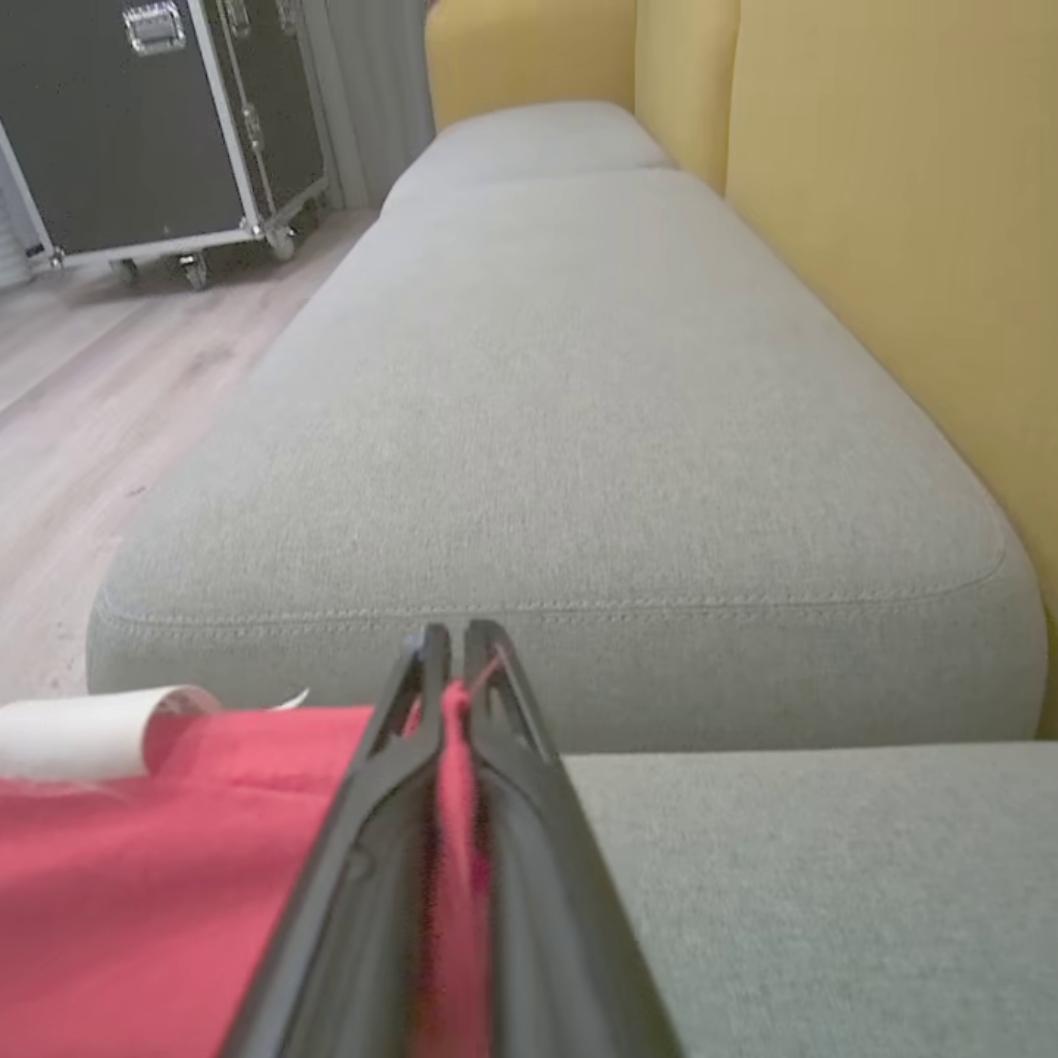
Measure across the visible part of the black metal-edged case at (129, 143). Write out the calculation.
Actual span: about 106.9 cm
Edges: (2, 143), (319, 143)
Span in the image = 319 - 2 = 317 px
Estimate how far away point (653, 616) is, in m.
0.364
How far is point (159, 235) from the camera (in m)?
2.231
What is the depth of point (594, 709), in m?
0.374
